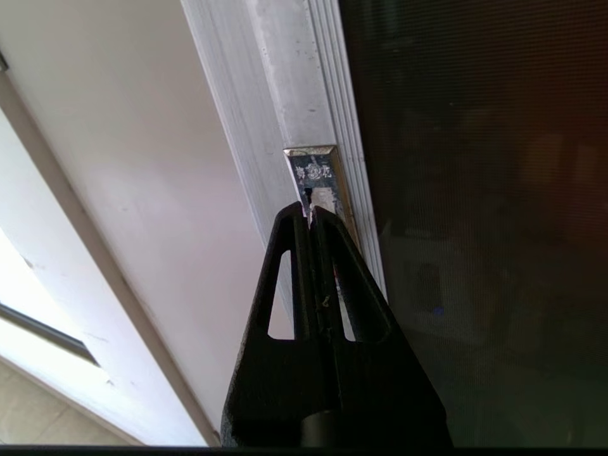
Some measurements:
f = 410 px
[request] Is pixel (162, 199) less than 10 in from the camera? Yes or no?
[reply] no
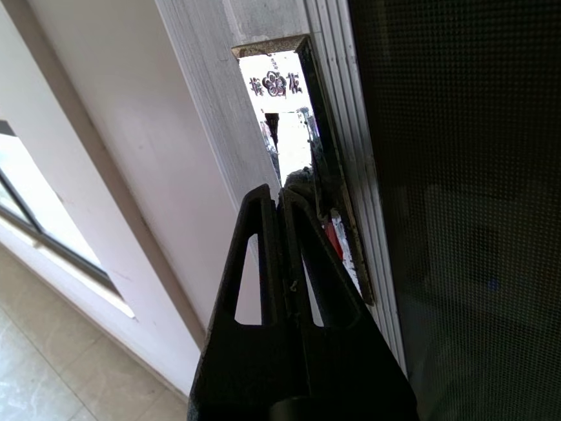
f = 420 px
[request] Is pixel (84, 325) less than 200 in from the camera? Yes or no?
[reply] yes
